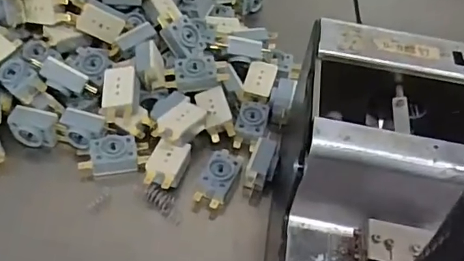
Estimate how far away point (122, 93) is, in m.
0.407
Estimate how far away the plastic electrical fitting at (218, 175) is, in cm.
40.4
